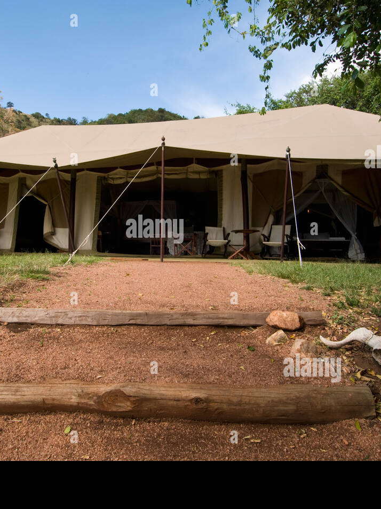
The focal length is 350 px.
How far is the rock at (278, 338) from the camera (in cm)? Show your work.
Endpoints: (266, 339), (288, 339)
Actual size ≈ 17.2 cm
Apparent size = 288 − 266 = 22 px
Distance from the camera = focal length × actual size / apparent size = 350 × 17.2 / 22 = 273.6 cm
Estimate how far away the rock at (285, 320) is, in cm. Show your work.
Endpoints: (265, 318), (304, 323)
Actual size ≈ 32.2 cm
Apparent size = √((304 − 265)² + (323 − 318)²) = 39 px
Distance from the camera = focal length × actual size / apparent size = 350 × 32.2 / 39 = 289.0 cm
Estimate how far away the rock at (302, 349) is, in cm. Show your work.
Endpoints: (290, 351), (318, 352)
Actual size ≈ 21.1 cm
Apparent size = √((318 − 290)² + (352 − 351)²) = 28 px
Distance from the camera = focal length × actual size / apparent size = 350 × 21.1 / 28 = 263.8 cm
